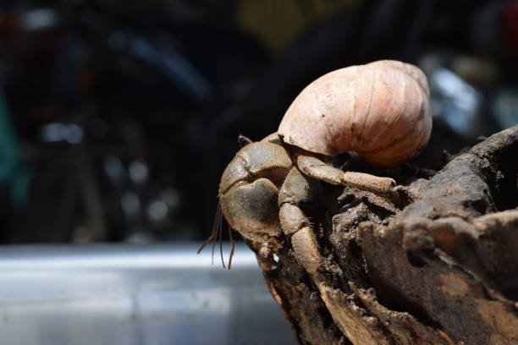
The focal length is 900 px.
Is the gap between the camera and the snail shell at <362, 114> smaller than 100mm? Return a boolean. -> False
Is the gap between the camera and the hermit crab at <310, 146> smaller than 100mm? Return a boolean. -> False
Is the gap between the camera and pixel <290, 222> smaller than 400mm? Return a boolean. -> True
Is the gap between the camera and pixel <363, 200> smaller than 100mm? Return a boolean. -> False
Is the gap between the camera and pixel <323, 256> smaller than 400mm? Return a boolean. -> True
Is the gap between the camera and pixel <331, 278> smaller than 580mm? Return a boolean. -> True
